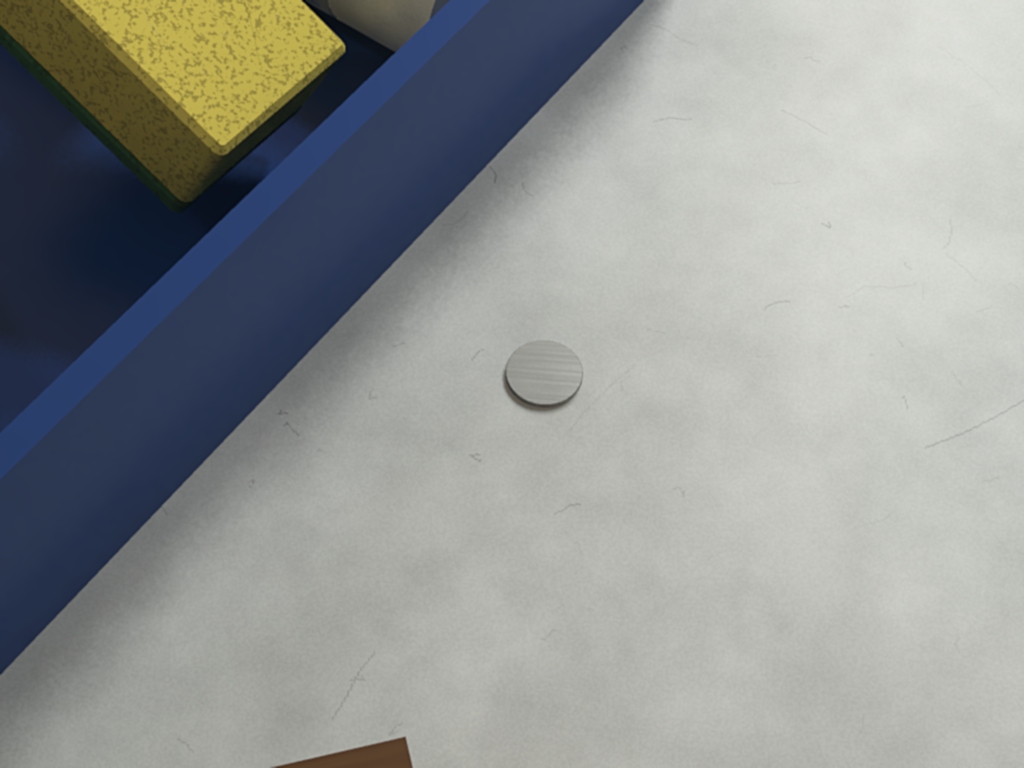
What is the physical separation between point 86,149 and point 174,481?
13.0cm

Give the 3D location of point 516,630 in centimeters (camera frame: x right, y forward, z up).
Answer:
(0.1, 48.8, -6.8)

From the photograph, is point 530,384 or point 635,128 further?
point 635,128

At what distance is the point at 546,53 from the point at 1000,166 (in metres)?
0.154

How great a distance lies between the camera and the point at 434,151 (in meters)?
0.536

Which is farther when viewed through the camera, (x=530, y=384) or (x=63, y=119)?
(x=63, y=119)

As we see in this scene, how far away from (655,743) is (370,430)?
125 mm

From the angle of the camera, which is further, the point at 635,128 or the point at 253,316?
the point at 635,128

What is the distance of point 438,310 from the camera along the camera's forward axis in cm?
54.5

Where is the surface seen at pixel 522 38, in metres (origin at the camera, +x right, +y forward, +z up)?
(0.003, 0.547, 0.106)

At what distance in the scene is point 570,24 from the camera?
0.573 m

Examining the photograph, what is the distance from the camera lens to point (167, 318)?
452 millimetres

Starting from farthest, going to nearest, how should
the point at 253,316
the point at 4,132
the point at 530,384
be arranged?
the point at 4,132, the point at 530,384, the point at 253,316

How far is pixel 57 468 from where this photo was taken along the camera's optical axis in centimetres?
44.5

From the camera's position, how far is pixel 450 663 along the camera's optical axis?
19.00 inches

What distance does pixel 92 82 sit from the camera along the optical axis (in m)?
0.505

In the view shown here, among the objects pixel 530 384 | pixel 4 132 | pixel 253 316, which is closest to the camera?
pixel 253 316

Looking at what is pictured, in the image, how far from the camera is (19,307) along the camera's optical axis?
1.765 feet

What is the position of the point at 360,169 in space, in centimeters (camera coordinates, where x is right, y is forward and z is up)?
(-4.3, 50.0, 6.0)

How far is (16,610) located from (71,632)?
0.075ft

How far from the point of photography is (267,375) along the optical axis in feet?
1.705

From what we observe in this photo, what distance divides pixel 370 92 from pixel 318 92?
0.324ft

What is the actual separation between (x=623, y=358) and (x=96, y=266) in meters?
0.165
